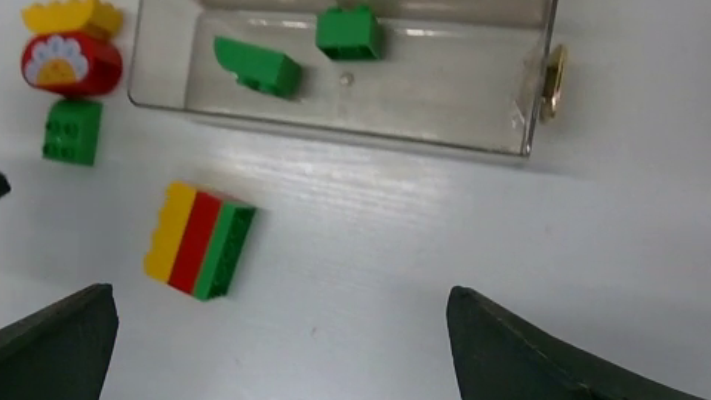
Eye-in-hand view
The lateral offset of the small green plastic brick at pixel (73, 123) from the gripper fingertips is 15 cm left.
The straight-line distance between the gripper tips and the green lego at pixel (267, 71) is 22 cm.
